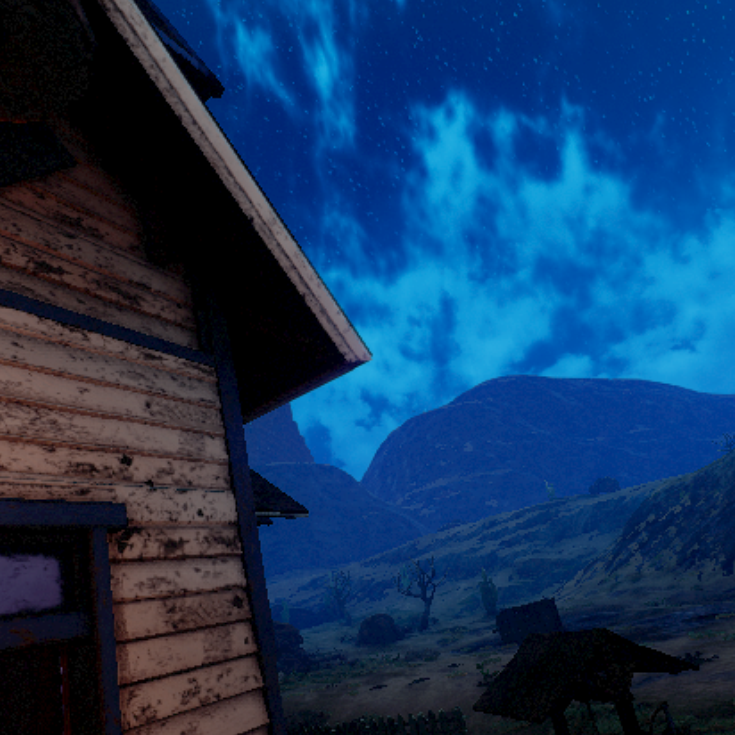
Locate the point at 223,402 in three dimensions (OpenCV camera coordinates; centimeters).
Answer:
(-105, 28, 428)

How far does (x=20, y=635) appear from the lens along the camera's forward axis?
252 centimetres

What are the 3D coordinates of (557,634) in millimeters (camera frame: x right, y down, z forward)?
(2063, 2909, 5795)

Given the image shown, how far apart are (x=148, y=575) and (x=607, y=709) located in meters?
11.8

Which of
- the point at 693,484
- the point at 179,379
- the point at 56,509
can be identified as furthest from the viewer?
the point at 693,484

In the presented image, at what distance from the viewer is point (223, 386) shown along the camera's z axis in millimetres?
4349

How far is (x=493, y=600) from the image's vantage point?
147ft

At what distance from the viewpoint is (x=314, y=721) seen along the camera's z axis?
1588 centimetres

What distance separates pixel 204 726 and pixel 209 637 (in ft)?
1.58

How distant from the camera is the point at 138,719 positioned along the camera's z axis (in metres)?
2.79

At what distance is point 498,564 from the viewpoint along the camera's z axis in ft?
242

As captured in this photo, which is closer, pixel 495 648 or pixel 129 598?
pixel 129 598

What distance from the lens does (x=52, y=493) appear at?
118 inches

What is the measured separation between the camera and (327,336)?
462cm

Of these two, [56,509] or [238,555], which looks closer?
[56,509]

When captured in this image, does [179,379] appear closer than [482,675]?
Yes

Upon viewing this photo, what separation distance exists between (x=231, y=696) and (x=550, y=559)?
67.6 meters

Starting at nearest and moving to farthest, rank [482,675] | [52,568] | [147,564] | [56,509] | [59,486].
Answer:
[56,509], [59,486], [147,564], [52,568], [482,675]

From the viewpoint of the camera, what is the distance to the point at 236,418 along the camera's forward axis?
170 inches

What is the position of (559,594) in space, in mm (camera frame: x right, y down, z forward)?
(15003, 17893, 42085)

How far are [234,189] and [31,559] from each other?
3930 millimetres

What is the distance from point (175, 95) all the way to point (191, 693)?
12.3 feet

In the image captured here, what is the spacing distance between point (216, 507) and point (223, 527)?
14cm
